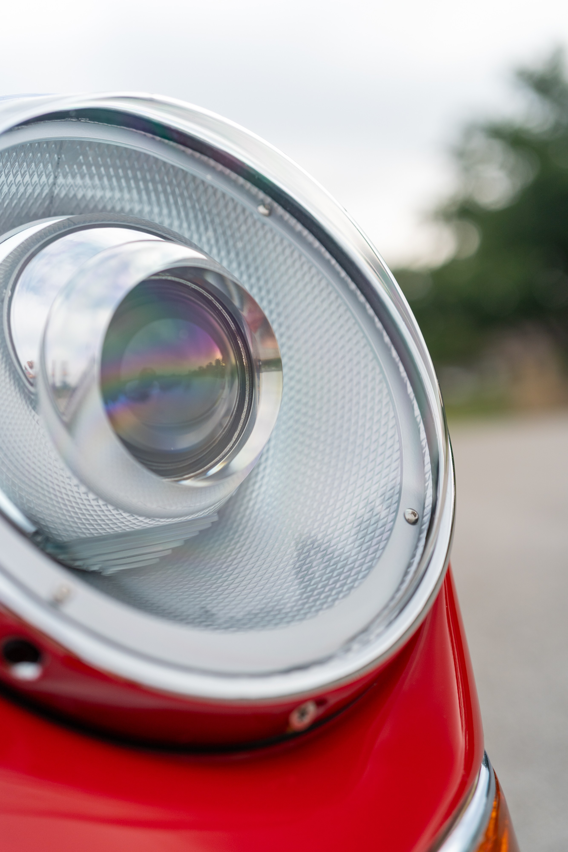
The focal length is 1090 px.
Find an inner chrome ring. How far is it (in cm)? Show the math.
Pixel: (175, 377)
Edge pixels: (163, 275), (187, 476)
Apparent size = sqrt((187 - 163)^2 + (476 - 275)^2) = 202 px
Real size: about 6.6 cm
Depth = focal length * real size / apparent size = 1090 * 6.6 / 202 = 35.6 cm
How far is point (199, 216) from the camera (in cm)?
38.6
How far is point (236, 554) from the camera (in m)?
0.379
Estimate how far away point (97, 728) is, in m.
0.313
